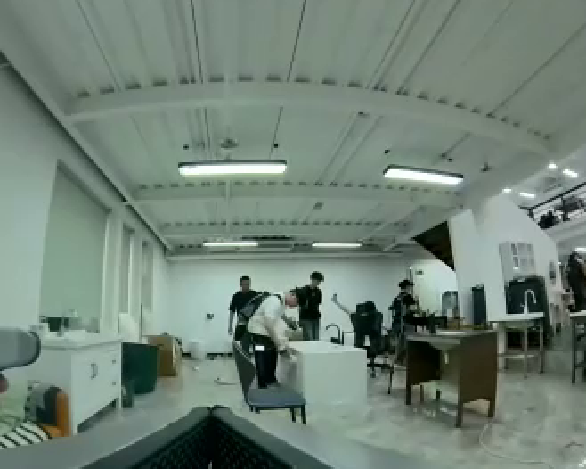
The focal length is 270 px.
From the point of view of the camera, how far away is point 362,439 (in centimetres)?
175.8

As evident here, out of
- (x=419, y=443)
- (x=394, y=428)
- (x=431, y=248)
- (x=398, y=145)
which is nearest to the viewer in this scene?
(x=419, y=443)

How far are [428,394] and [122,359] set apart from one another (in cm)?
353.5

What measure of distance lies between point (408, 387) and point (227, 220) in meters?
3.689

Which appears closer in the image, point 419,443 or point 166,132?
point 419,443

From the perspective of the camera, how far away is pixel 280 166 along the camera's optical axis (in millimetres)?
2955

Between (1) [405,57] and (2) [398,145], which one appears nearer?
(1) [405,57]

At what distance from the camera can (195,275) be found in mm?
4565

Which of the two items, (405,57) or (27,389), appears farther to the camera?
(405,57)

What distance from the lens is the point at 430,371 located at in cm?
259.1

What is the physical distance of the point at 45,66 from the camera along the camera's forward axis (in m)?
1.379

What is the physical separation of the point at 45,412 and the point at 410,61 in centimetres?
352.7

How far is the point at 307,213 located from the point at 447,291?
133.95 inches

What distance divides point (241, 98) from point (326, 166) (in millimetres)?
1829

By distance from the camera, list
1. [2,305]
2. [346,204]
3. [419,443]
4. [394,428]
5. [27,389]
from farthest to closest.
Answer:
1. [346,204]
2. [394,428]
3. [419,443]
4. [2,305]
5. [27,389]

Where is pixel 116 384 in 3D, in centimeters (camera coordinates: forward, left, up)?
(194.4, 163.3, -143.9)

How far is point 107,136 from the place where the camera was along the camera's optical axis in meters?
2.393

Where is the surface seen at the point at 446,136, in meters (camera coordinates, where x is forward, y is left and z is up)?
(3.185, -1.860, 1.177)

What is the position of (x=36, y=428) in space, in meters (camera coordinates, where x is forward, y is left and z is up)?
(0.685, 1.171, -0.924)

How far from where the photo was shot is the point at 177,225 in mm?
4552

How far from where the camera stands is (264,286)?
4844mm

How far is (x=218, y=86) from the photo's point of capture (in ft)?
6.897

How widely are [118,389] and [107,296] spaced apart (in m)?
1.508
